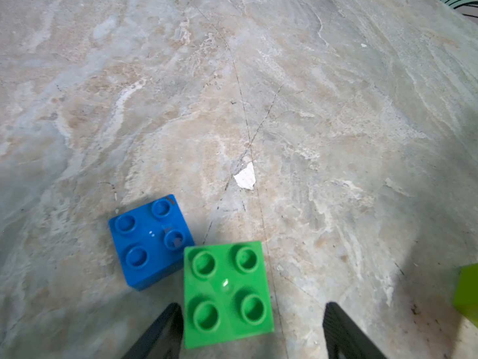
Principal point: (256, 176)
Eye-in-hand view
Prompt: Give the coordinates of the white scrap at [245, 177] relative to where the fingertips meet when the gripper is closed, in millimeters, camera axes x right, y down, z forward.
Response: (-6, -54, 60)

